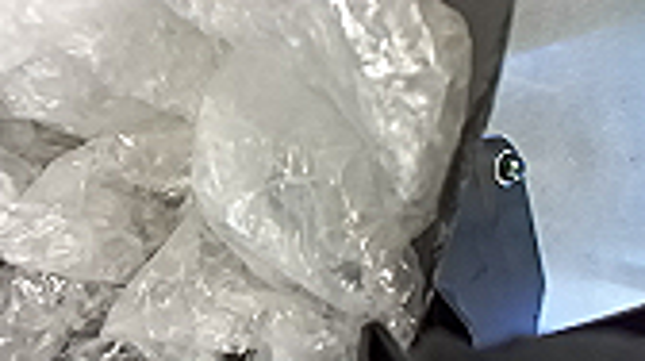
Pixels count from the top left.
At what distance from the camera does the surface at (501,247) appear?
52.6 cm

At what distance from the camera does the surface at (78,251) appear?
15.3 cm

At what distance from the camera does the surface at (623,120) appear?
132.4 cm

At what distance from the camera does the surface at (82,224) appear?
15.2 cm

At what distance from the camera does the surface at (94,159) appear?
15.7 cm

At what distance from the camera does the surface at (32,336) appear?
16.7 cm

